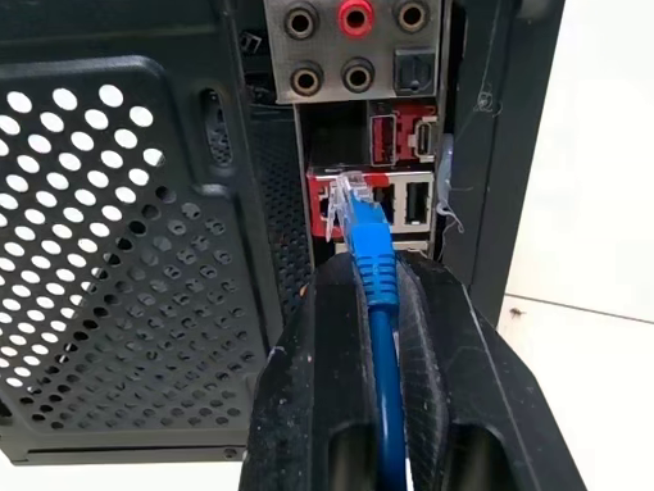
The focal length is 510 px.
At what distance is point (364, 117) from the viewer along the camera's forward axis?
0.419 feet

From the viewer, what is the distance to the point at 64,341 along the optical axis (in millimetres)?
159

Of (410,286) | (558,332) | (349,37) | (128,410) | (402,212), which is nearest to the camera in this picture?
(410,286)

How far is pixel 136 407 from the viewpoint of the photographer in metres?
0.182

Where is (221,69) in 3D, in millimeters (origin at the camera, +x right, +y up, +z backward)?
(-22, 37, -106)

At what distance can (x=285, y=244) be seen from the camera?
0.141 metres

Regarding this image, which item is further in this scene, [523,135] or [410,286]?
[523,135]

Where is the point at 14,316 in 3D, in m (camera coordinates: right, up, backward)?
(-0.094, -0.021, -0.151)

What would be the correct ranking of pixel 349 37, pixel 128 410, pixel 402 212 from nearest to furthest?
pixel 349 37
pixel 402 212
pixel 128 410

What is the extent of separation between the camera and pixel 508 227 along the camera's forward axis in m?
0.134

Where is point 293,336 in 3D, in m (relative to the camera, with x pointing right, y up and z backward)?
(-0.005, -0.013, -0.072)

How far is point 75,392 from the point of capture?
176 mm

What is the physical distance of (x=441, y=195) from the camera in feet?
0.425

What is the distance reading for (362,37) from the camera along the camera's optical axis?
105 millimetres

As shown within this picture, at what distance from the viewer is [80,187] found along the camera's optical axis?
0.404 feet

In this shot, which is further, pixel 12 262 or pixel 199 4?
pixel 12 262

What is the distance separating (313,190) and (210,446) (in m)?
0.123

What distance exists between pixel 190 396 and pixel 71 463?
0.071m

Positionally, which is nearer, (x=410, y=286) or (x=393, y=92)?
(x=410, y=286)

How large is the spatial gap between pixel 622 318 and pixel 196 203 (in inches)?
8.69

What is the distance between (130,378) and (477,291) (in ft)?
0.384

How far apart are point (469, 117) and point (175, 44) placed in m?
0.066

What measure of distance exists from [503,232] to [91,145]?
105 millimetres
